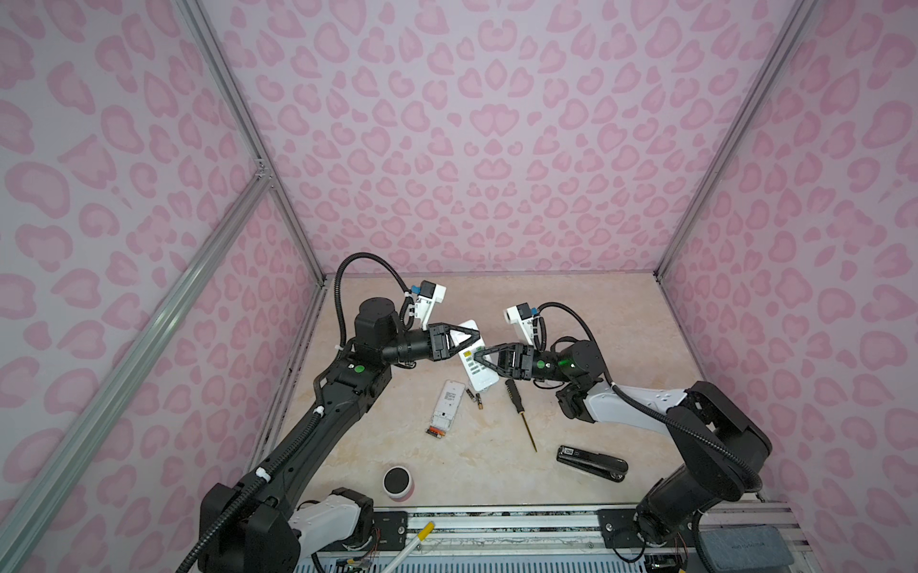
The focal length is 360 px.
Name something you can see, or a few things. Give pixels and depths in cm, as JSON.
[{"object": "white remote control", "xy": [450, 397], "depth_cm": 92.3}, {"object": "pink black tape roll", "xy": [398, 482], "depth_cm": 76.6}, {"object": "black stapler", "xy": [613, 469], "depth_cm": 79.4}]
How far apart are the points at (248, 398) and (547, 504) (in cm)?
75.8
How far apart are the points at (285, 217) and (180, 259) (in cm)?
37.9
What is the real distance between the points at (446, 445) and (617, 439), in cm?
41.7
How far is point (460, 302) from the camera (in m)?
1.15
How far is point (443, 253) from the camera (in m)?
1.20
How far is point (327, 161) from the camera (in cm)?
94.8
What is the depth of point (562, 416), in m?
0.91
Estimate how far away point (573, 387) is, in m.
0.66
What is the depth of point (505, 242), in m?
1.16
